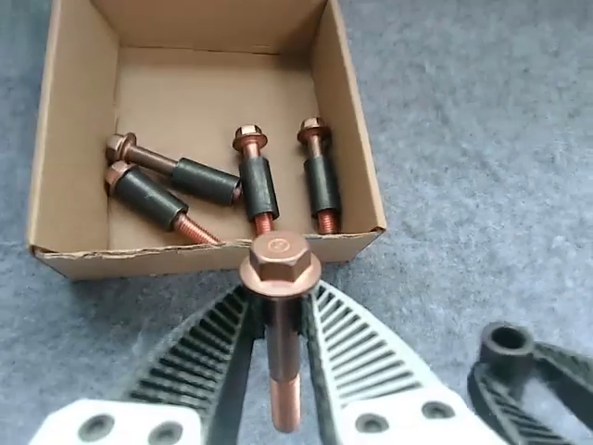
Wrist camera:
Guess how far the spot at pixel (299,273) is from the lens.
Depth: 0.105 m.
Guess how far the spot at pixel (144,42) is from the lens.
Depth: 0.261 m.
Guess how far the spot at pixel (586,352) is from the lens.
Depth: 0.249 m.
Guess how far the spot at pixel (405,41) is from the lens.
Depth: 0.319 m.
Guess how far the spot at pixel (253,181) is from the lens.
Depth: 0.230 m.
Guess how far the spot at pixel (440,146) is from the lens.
Depth: 0.287 m.
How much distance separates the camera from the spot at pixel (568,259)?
0.272 m, roughly.
